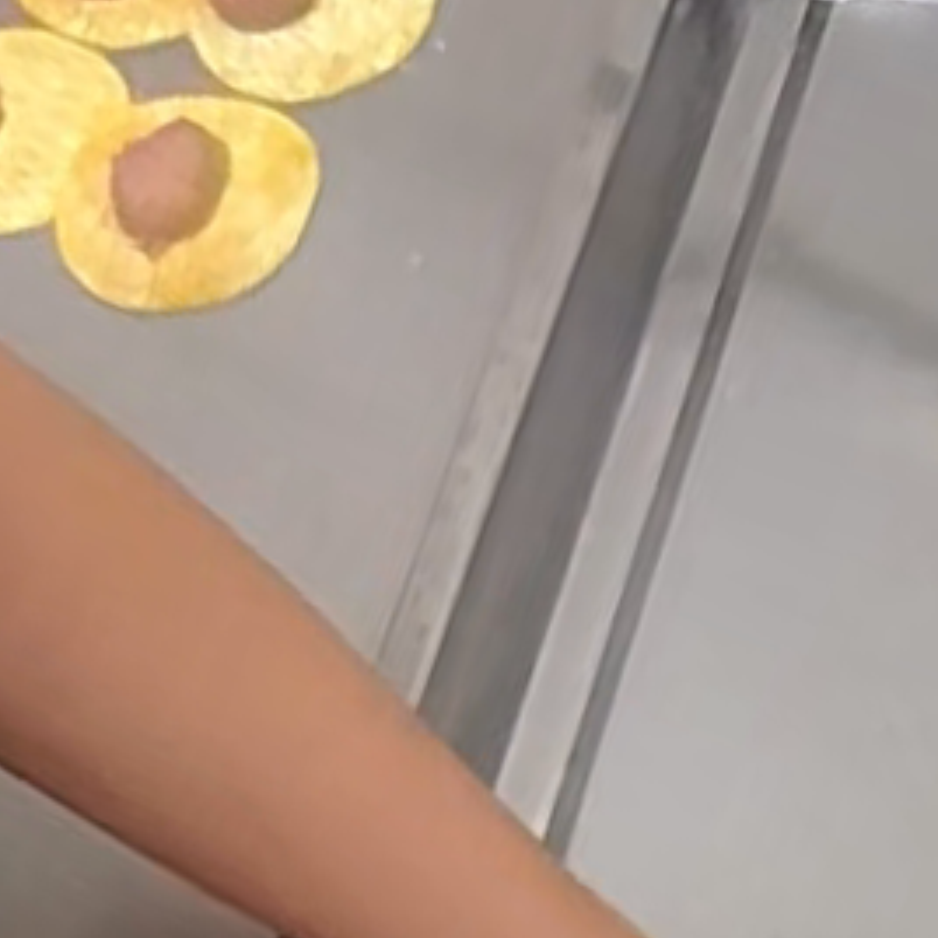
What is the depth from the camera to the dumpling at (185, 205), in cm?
63.2
